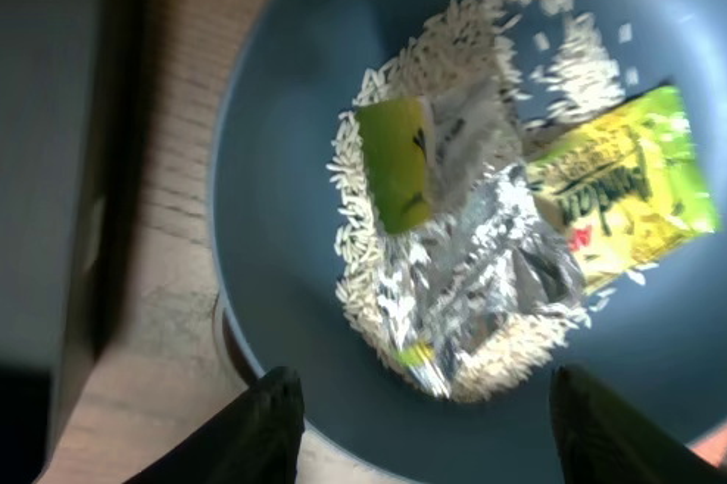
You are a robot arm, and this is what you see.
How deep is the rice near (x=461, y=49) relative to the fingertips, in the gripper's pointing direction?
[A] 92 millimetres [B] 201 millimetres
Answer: A
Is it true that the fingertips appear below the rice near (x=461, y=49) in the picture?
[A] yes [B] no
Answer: A
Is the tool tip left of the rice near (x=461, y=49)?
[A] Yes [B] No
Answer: A
